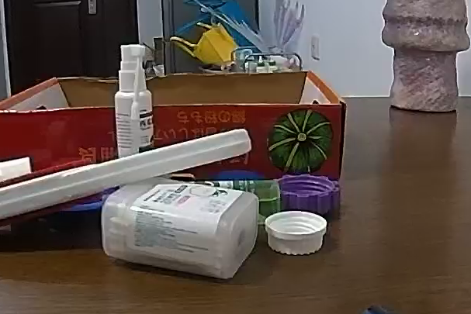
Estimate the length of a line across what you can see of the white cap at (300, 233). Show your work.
Real size ≈ 4.0 cm
Edges: (265, 233), (326, 233)
Size in the image = 326 − 265 = 61 px
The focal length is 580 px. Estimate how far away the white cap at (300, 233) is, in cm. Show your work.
Distance from the camera = focal length × real size / size in the image = 580 × 4.0 / 61 = 38.0 cm
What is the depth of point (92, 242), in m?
0.397
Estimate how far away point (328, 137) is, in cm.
49.1
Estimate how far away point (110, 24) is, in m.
4.939
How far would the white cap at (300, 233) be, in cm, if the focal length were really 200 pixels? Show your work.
Distance from the camera = focal length × real size / size in the image = 200 × 4.0 / 61 = 13.1 cm
